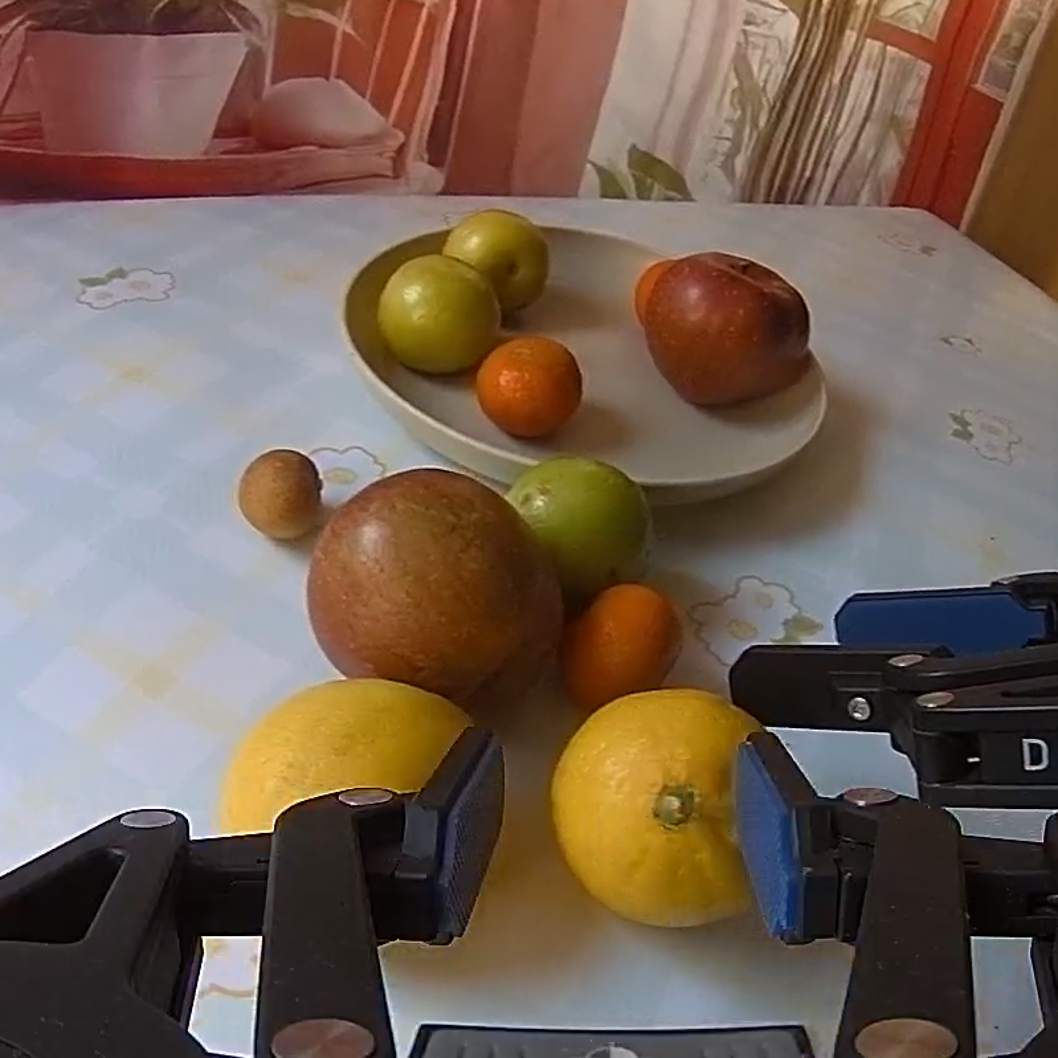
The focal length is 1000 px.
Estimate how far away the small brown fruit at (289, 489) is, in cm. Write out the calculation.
Actual size ≈ 2.6 cm
Endpoints: (252, 527), (314, 465)
Size in the image = sqrt((314 - 252)^2 + (527 - 465)^2) = 88 px
Distance from the camera = focal length * actual size / size in the image = 1000 * 2.6 / 88 = 29.5 cm
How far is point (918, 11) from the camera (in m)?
0.696
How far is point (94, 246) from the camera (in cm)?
41.3
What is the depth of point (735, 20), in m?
0.657
